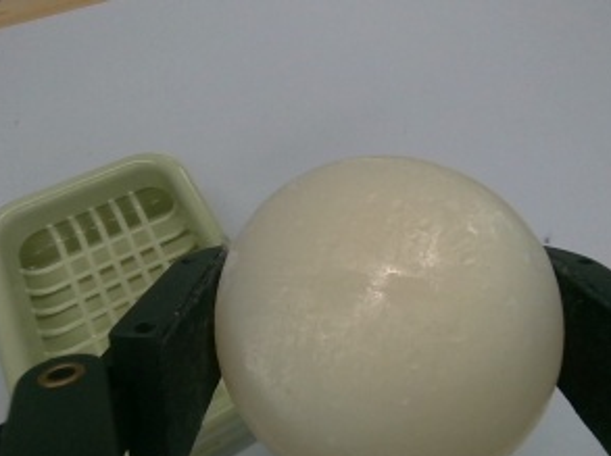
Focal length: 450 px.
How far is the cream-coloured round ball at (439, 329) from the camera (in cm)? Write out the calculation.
Physical span ≈ 6.0 cm
Edge pixels: (218, 320), (561, 335)
Span in the image = sqrt((561 - 218)^2 + (335 - 320)^2) = 343 px
Depth = focal length * physical span / span in the image = 450 * 6.0 / 343 = 7.9 cm
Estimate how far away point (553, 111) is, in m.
0.270
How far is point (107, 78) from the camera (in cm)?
26.8
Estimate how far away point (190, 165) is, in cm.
23.7
